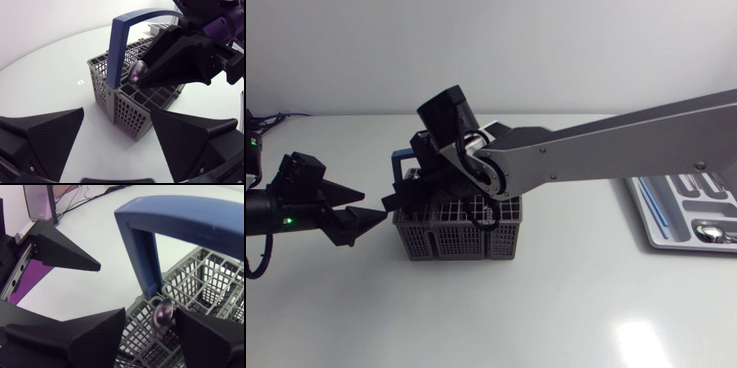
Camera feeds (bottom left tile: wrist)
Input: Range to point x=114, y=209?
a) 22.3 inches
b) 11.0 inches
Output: a) 22.3 inches
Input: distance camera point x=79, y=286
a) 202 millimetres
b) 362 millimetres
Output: b) 362 millimetres
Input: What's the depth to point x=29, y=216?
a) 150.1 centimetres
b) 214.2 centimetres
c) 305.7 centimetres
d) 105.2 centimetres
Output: d) 105.2 centimetres
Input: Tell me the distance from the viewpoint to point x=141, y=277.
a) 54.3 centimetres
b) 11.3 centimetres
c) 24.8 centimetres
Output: b) 11.3 centimetres
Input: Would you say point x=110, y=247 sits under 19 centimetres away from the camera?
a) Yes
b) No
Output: b) No
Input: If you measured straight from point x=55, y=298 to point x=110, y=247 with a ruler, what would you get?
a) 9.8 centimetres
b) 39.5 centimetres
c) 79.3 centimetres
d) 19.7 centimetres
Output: d) 19.7 centimetres
